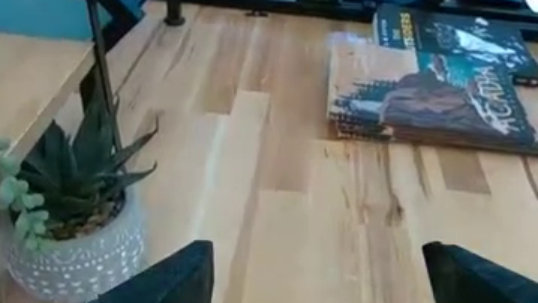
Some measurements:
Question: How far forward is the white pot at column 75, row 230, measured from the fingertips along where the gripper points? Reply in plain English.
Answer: Depth-wise, along the approach, the white pot at column 75, row 230 lies in front of the fingers by 18.6 centimetres.

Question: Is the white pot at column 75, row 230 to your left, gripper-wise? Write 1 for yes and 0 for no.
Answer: 1

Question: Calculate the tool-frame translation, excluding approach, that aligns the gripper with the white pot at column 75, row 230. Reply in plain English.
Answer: The alignment correction needed for the white pot at column 75, row 230 in the gripper's own frame is 14.4 centimetres left and 8.2 centimetres down.

